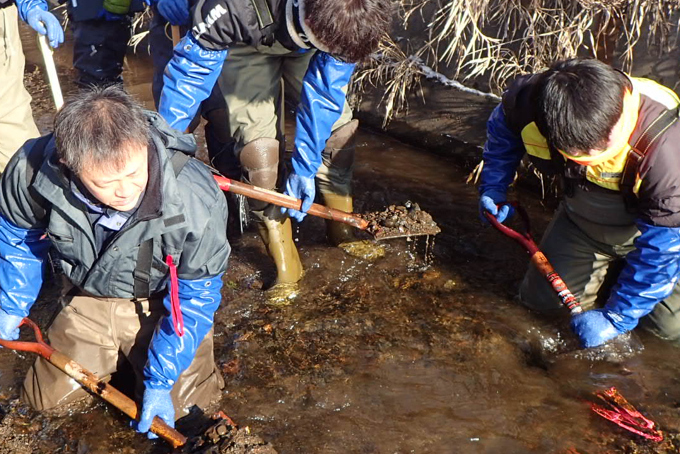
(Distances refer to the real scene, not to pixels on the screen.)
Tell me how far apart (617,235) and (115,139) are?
2499 mm

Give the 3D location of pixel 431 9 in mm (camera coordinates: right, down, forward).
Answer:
(656, -1595, 5395)

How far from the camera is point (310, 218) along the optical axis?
192 inches

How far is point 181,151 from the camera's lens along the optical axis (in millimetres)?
2727

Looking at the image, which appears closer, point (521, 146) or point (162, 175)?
point (162, 175)

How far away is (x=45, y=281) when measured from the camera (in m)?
4.19

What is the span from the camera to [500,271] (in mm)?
4407

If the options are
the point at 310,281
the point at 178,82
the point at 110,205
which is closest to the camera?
the point at 110,205

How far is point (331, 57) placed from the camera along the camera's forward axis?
3.43 metres

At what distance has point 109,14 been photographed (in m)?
5.12

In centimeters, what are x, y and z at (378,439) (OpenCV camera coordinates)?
(16, 93, 325)

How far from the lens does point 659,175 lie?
3.08m

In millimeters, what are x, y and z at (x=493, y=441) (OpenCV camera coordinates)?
(653, 930, 3274)

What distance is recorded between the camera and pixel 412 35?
5.61 metres

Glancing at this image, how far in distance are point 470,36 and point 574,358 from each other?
242 cm

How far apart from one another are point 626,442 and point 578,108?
1498 mm

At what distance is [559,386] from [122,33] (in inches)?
153

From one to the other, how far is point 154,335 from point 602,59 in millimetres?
3269

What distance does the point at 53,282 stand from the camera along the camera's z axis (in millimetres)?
4166

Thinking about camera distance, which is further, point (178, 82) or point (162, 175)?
point (178, 82)

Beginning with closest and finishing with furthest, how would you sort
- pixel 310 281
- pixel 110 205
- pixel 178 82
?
pixel 110 205 < pixel 178 82 < pixel 310 281

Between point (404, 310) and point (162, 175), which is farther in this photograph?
point (404, 310)

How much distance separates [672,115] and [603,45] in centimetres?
172
